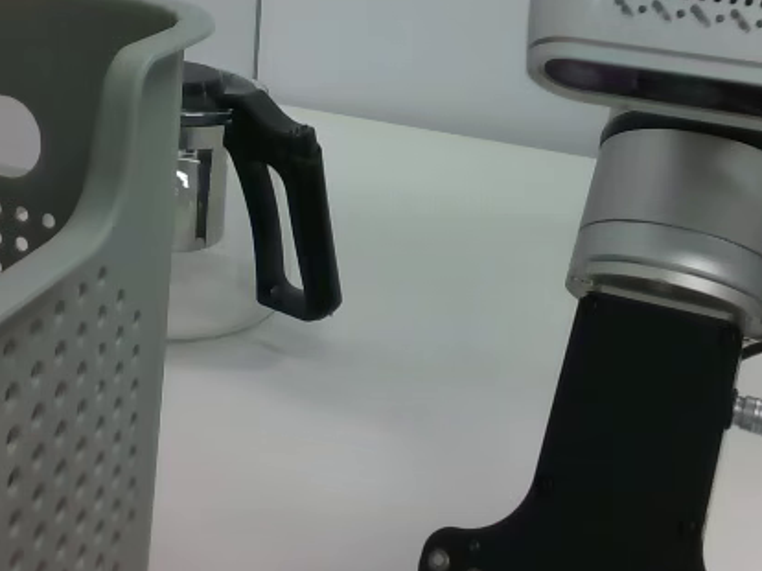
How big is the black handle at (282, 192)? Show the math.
Physical size ≈ 10.7 cm
Edges: (261, 91), (310, 320)
Size in pixels = √((310 - 261)² + (320 - 91)²) = 234 px
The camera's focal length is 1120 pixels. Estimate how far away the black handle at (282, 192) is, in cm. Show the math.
Depth = focal length × physical size / size in pixels = 1120 × 10.7 / 234 = 51.2 cm
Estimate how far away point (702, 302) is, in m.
0.28
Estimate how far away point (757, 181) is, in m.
0.28
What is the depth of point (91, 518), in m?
0.28
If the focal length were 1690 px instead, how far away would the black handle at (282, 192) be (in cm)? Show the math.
Depth = focal length × physical size / size in pixels = 1690 × 10.7 / 234 = 77.3 cm
